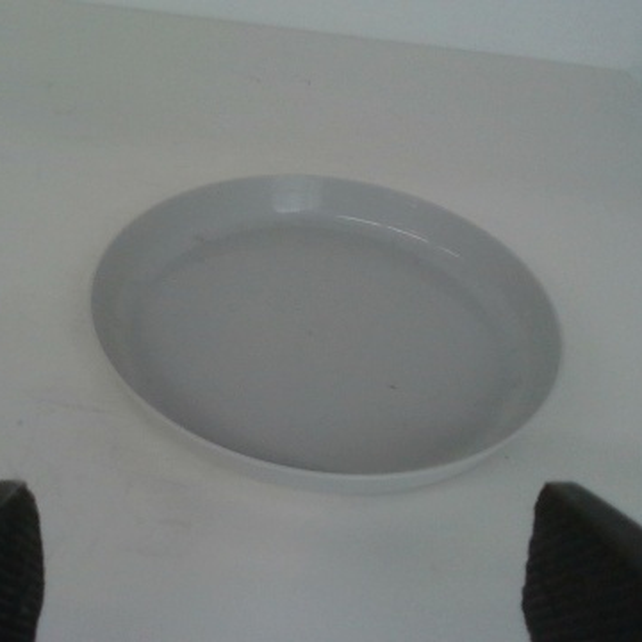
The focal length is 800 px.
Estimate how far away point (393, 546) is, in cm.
25.0
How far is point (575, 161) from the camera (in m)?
0.459
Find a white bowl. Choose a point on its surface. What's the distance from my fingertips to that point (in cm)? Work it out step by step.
Where the fingertips would meet: pixel (285, 542), depth ≈ 11.9 cm
White bowl: pixel (325, 323), depth ≈ 33.0 cm
Forward = object depth − fingertip depth = 33.0 − 11.9 = 21.1 cm
Right of the fingertips ≈ 2.9 cm
Down from the fingertips ≈ -3.3 cm
Straight-line distance = √(forward² + right² + down²) = √(21.1² + 2.9² + (-3.3)²) = 21.6 cm
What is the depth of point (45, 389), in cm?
29.3
